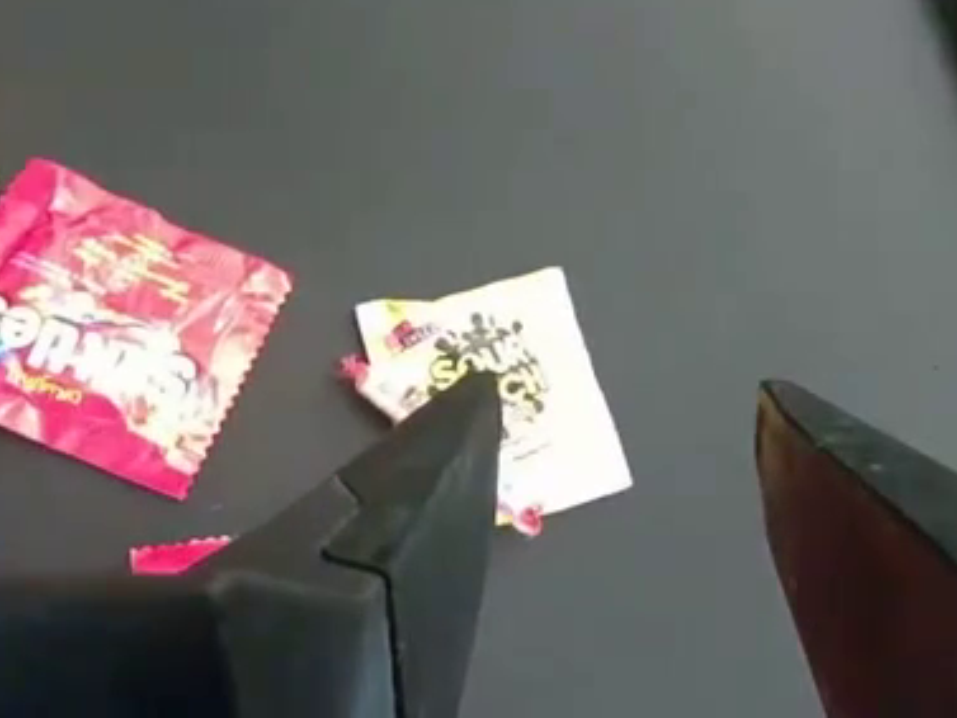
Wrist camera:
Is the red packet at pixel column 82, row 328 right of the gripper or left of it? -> Left, judging by the image.
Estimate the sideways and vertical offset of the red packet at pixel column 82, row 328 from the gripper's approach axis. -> Go 5.7in to the left and 1.6in down.
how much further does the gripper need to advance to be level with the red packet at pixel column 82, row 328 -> 4.4in more.
